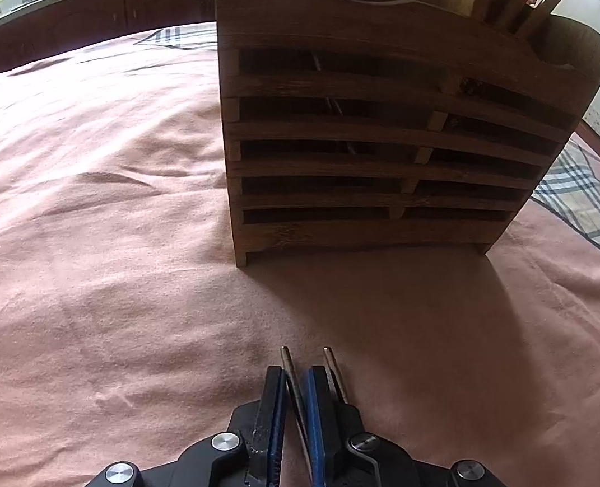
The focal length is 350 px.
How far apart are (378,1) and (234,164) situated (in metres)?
0.069

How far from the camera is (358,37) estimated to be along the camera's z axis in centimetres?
8.2

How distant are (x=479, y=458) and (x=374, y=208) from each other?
114 millimetres

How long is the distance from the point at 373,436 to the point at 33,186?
8.98 inches

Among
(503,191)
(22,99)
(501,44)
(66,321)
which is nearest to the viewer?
(501,44)

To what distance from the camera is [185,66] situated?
0.934 ft

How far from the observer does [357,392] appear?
120mm

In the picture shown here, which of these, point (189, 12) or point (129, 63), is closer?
point (129, 63)

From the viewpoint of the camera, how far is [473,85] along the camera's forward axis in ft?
0.318

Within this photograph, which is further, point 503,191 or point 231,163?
point 503,191

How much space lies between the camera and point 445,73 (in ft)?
0.304

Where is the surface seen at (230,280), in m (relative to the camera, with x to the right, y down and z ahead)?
(-0.030, 0.016, 0.146)

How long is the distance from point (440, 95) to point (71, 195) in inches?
7.42

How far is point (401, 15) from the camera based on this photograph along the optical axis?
7.7 centimetres

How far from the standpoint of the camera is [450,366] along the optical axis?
131 mm

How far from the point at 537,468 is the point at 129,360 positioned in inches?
7.07

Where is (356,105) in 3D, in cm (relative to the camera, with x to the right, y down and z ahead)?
(1.7, -4.3, 10.1)

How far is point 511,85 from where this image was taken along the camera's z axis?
9.5 centimetres

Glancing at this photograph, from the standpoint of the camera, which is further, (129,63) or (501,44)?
(129,63)

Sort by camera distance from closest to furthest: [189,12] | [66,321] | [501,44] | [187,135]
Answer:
[501,44] < [66,321] < [187,135] < [189,12]

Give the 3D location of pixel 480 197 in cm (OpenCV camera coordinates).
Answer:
(8.2, -2.3, 14.2)

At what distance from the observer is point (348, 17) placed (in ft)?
0.253

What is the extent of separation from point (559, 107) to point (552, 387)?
0.423ft
